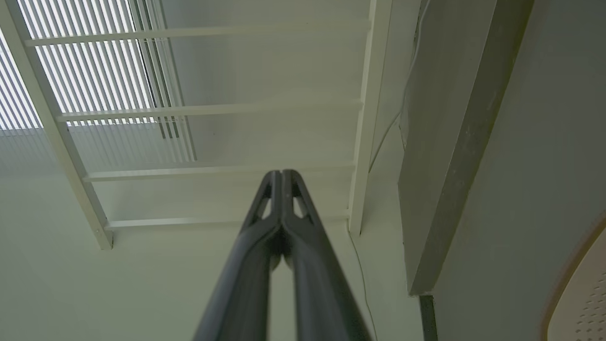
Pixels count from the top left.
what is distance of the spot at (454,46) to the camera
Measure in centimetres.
69.2 centimetres.

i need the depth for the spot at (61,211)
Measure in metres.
0.977 metres.

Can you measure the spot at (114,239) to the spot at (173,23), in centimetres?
72.0 centimetres.

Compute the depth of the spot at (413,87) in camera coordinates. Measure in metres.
0.912 metres.

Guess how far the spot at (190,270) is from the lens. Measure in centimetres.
97.3 centimetres.

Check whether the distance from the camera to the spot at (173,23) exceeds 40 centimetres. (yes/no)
Yes.

